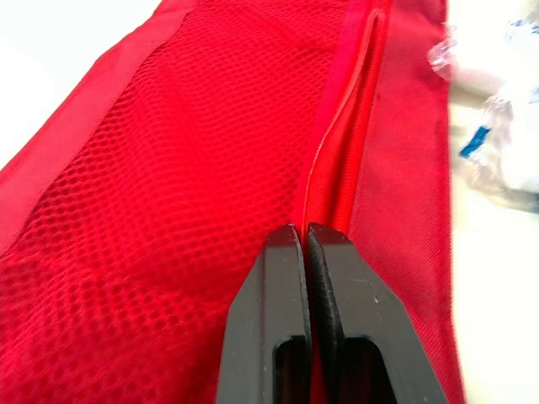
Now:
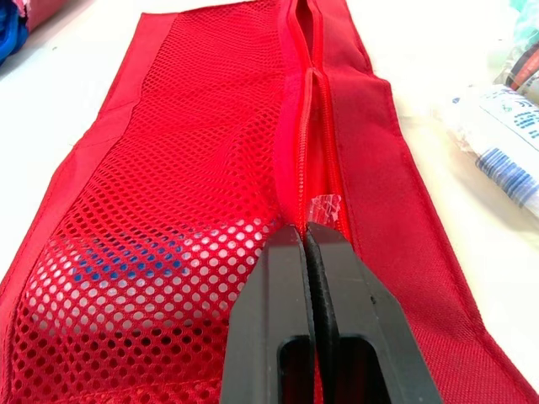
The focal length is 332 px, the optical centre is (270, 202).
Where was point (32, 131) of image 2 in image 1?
[75, 12]
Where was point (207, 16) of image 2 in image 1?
out of view
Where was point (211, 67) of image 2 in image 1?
out of view
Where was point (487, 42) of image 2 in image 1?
out of view
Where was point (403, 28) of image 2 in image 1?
out of view
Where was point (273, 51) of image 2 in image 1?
out of view
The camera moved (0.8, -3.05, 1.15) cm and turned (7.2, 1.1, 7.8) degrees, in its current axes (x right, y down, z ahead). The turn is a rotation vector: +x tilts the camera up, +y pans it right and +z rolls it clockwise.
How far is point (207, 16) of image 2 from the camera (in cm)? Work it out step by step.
Same point in image 1: out of view, so can't triangulate
Depth ≈ 22.1 cm
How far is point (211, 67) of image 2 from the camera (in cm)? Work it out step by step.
Same point in image 1: out of view, so can't triangulate
Depth ≈ 19.0 cm
